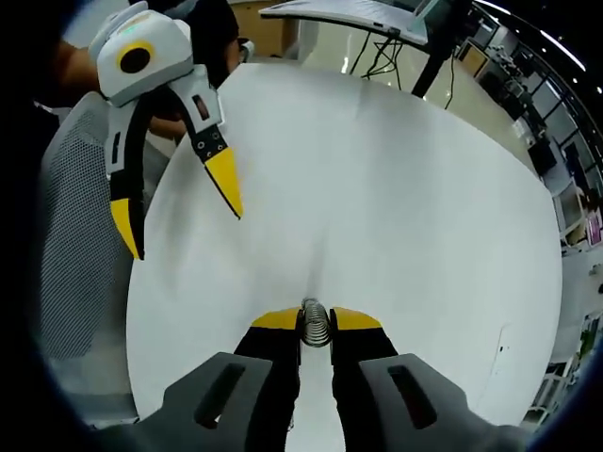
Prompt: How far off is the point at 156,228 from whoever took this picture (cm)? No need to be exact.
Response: 19 cm.

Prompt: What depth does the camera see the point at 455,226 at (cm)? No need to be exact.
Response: 23 cm.

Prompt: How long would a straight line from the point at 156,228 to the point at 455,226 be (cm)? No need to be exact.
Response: 39 cm.

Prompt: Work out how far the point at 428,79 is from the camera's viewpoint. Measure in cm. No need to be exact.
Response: 33 cm.

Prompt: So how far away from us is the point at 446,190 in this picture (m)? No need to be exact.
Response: 0.24 m.

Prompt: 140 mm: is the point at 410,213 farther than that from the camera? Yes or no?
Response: Yes.

